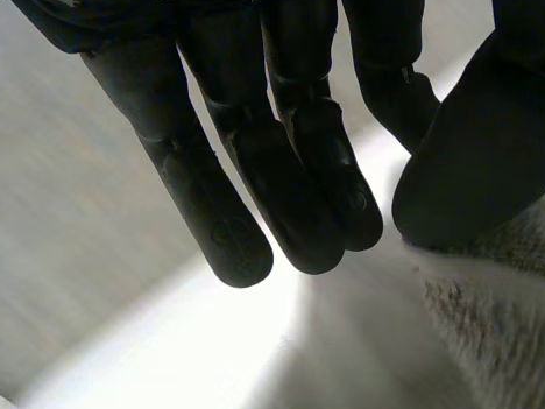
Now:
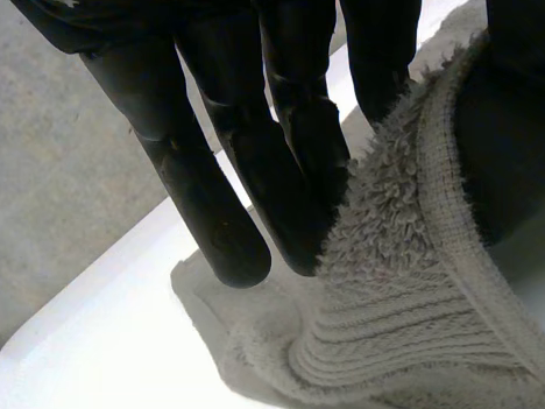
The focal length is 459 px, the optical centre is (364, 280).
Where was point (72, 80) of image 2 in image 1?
[134, 140]
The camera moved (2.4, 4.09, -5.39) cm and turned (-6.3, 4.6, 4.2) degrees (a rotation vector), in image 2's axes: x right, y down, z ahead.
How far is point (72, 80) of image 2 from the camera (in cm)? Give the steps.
In image 1: (134, 140)
Lens distortion: small
Corrected for the turn = (134, 140) rotated by (6.3, -4.6, -4.2) degrees = (63, 95)
Parallax in y = 95 − 80 = 15 px
Pixels from centre = 95 − 280 = -185 px
Depth = (focal length × move down − pixels from centre × move ahead) / parallax = (459 × 4.09 − (-185) × (-5.39)) / 15 = (1877.31 − 997.15) / 15 = 880.16 / 15 = 58.7 cm
